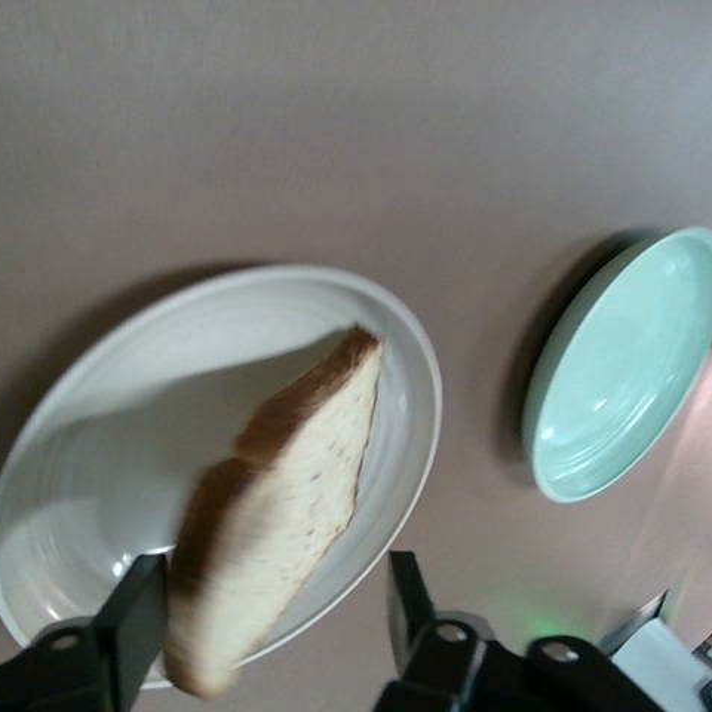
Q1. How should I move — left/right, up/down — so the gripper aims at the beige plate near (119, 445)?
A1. 62 mm to the left; 27 mm up

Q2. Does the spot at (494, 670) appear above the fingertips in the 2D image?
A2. no

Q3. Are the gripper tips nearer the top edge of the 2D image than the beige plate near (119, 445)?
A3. no

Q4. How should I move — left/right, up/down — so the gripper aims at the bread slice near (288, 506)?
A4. 3 mm to the right; 19 mm up

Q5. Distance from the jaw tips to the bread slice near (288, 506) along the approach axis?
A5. around 8 mm

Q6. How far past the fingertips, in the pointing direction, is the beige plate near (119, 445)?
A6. around 52 mm

